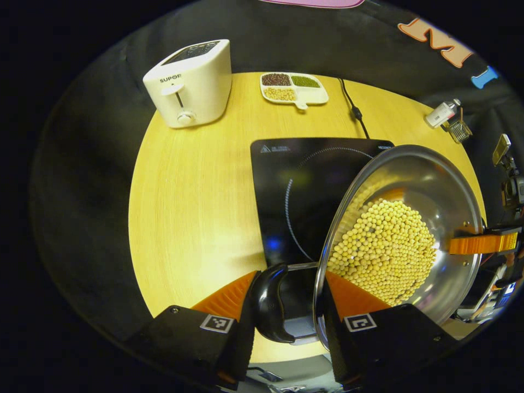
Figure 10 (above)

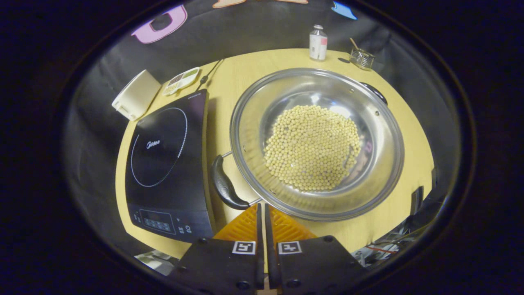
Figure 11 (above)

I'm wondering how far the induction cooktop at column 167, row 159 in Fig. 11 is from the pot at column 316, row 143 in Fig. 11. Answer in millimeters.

about 277 mm

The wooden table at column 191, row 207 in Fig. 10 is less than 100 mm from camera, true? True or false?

false

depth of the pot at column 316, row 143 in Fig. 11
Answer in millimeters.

about 223 mm

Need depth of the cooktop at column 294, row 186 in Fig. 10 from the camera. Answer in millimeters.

about 224 mm

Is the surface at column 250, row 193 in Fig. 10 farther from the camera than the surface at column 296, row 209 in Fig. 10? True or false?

true

